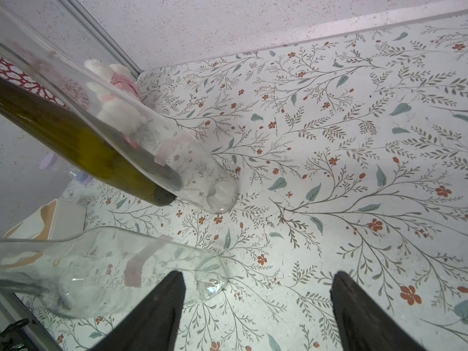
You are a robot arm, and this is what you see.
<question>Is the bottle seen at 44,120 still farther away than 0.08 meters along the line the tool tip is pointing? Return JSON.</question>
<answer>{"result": true}</answer>
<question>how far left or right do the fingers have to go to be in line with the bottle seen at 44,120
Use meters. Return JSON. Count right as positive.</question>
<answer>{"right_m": -0.266}</answer>
